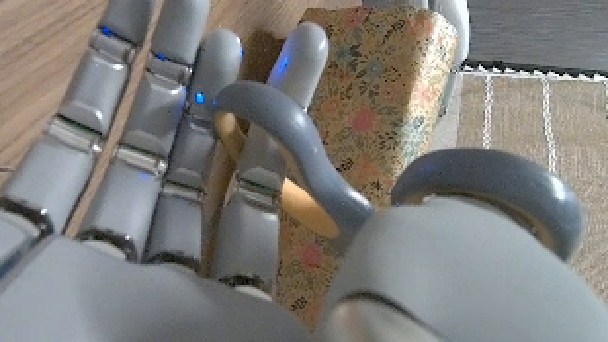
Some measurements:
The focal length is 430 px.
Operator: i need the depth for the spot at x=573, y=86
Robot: The spot at x=573, y=86 has a depth from the camera of 102.6 cm.
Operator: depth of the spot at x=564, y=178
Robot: The z-distance from the camera to the spot at x=564, y=178 is 84.0 cm.
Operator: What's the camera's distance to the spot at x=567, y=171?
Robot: Relative to the camera, the spot at x=567, y=171 sits at a depth of 85.3 cm.
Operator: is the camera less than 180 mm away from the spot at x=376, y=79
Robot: No.
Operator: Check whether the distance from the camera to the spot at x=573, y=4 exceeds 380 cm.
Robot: No.
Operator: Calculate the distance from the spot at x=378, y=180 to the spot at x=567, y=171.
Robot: The straight-line distance between the spot at x=378, y=180 and the spot at x=567, y=171 is 61.0 cm.
